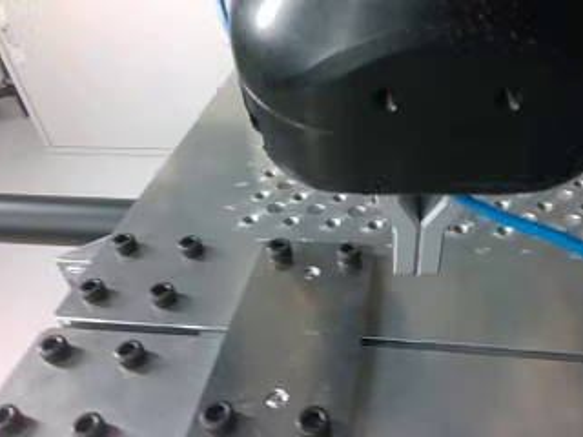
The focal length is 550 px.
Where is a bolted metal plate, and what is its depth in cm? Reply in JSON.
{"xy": [146, 397], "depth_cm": 18.9}
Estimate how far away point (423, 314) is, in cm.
21.4
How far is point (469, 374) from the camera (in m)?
0.191
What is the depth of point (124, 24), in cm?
136.5
